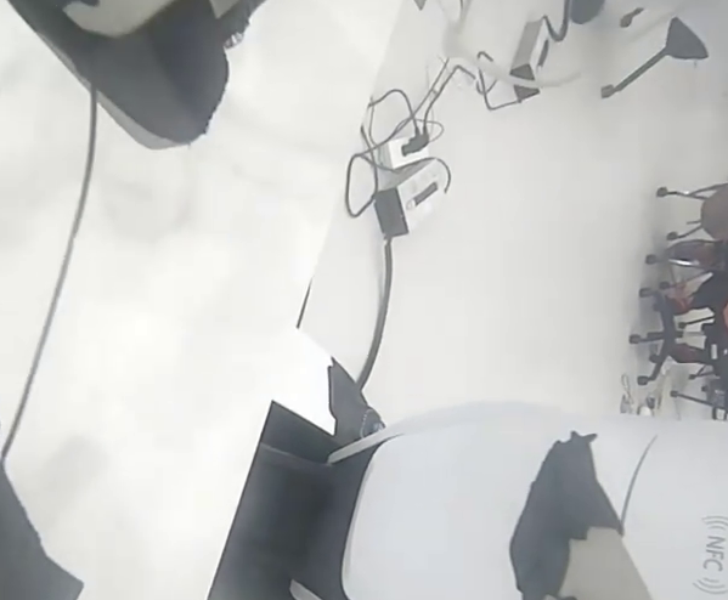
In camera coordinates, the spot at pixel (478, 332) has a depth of 213 cm.
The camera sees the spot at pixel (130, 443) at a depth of 29 cm.
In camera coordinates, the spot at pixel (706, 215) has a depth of 391 cm.
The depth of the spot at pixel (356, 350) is 158 cm.
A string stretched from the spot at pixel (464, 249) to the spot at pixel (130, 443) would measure 186 cm.
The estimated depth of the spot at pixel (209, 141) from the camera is 37 cm.
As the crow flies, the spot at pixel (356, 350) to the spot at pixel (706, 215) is 317 cm.
